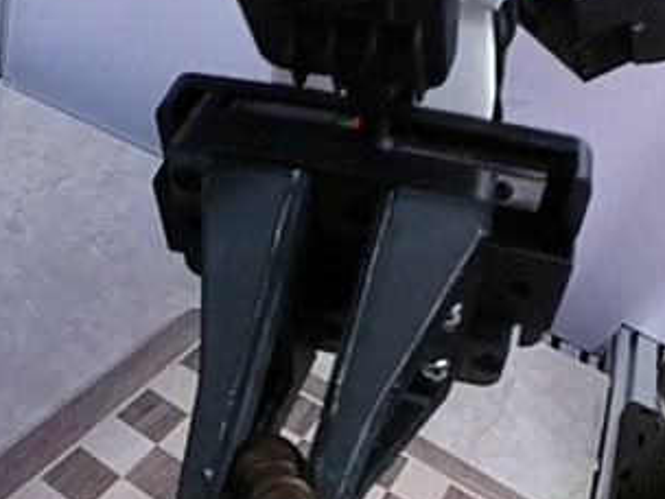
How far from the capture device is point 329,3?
0.12 m

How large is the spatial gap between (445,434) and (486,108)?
381 mm

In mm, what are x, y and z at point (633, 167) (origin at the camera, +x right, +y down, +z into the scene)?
(261, -70, 633)

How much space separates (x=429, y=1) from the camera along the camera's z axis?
4.34 inches

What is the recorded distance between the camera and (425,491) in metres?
0.43

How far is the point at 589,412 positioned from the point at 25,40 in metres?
0.69

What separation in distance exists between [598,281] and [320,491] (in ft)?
2.02

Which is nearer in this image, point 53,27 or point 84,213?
point 84,213

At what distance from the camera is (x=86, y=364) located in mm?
469

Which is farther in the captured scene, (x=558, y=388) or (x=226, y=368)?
(x=558, y=388)

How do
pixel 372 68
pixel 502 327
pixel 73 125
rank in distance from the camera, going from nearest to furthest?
pixel 372 68, pixel 502 327, pixel 73 125

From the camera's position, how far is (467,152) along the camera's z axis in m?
0.17

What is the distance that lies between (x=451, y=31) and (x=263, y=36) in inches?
1.26

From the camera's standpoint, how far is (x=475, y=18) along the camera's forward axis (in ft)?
0.49

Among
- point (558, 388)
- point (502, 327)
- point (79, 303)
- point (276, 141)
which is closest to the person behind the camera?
point (276, 141)

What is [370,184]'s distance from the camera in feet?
0.51

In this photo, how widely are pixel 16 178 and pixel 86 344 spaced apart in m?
0.20

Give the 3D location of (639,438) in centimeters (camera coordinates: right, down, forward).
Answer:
(24.0, 14.4, 55.7)

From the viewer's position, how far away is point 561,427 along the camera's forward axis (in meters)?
0.55

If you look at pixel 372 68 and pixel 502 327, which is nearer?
pixel 372 68

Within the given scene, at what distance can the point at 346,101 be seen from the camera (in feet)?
0.55

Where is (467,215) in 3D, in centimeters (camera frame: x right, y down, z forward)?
(2.6, -0.7, 15.0)

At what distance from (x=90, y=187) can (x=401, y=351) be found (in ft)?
1.78
